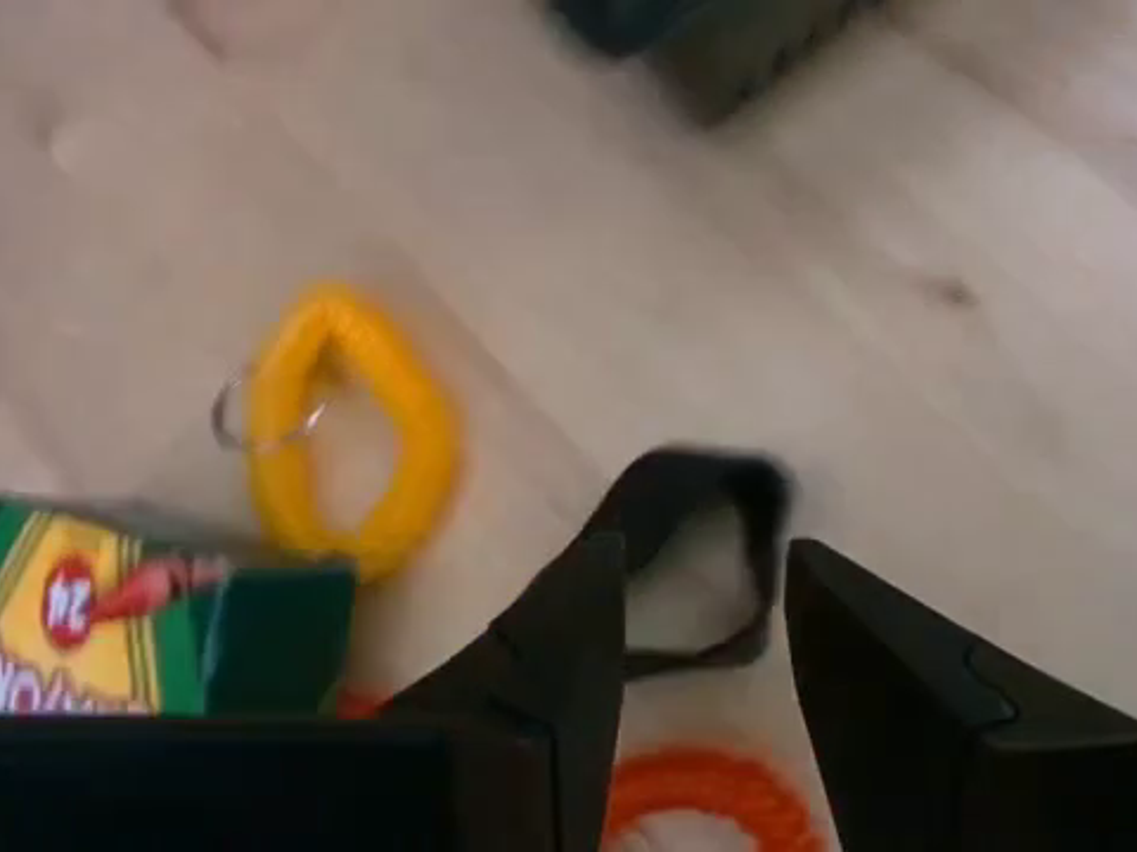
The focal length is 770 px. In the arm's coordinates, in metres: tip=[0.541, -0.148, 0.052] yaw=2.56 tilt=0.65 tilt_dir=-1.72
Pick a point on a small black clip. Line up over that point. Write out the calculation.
Small black clip: pixel (690, 557)
Spot straight below the gripper: (733, 576)
Gap right in the picture ≈ -0.007 m
Gap up in the picture ≈ 0.004 m
Picture right, in the arm's axes = (cos(yaw), sin(yaw)) = (cos(2.56), sin(2.56)) = (-0.836, 0.549)
Picture up, in the arm's axes = (-sin(yaw), cos(yaw)) = (-0.549, -0.836)
Move = gap right * picture right + gap up * picture up = -0.007 * (-0.836, 0.549) + 0.004 * (-0.549, -0.836) = (0.004, -0.007) m
Target = tip + move = (0.541, -0.148) + (0.004, -0.007) = (0.545, -0.155) m
Length of the move = sqrt(0.004^2 + (-0.007)^2) = 0.008 m
Already lined up (within 0.02 m)? 0.008 < 0.02, so yes
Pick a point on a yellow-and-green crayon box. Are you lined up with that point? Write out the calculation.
Yellow-and-green crayon box: pixel (150, 628)
Spot straight below the gripper: (733, 576)
Gap right in the picture ≈ -0.085 m
Gap up in the picture ≈ -0.008 m
Picture right, in the arm's axes = (cos(yaw), sin(yaw)) = (cos(2.56), sin(2.56)) = (-0.836, 0.549)
Picture up, in the arm's axes = (-sin(yaw), cos(yaw)) = (-0.549, -0.836)
Move = gap right * picture right + gap up * picture up = -0.085 * (-0.836, 0.549) + (-0.008) * (-0.549, -0.836) = (0.075, -0.040) m
Target = tip + move = (0.541, -0.148) + (0.075, -0.040) = (0.616, -0.188) m
Length of the move = sqrt(0.075^2 + (-0.040)^2) = 0.085 m
Lined up (within 0.02 m)? 0.085 >= 0.02, so no
